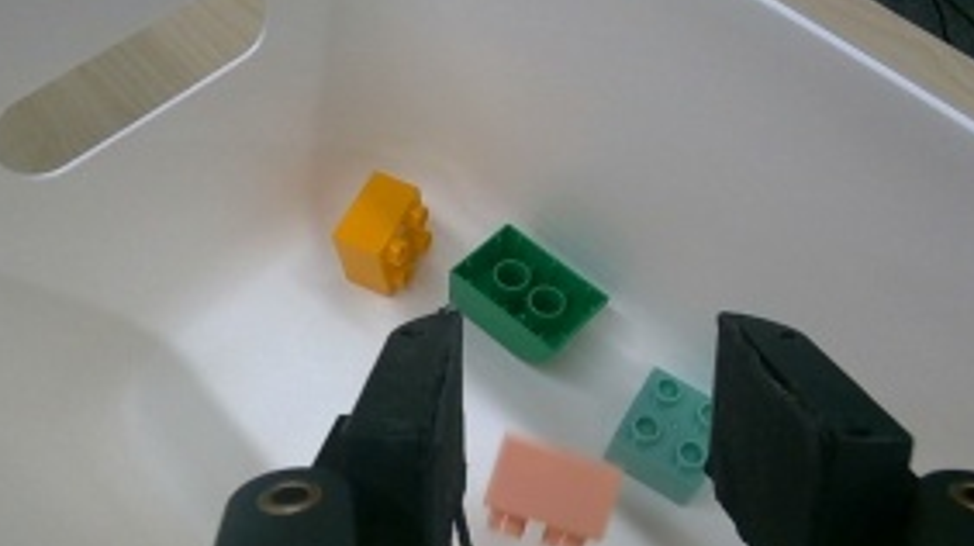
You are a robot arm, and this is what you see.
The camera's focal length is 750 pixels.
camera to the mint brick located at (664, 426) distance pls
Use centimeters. 24.2 cm
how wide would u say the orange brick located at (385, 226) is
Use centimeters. 3.2 cm
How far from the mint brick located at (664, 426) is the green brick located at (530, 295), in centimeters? 6.3 cm
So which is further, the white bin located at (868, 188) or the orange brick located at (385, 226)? The orange brick
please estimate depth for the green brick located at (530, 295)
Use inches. 10.2 in
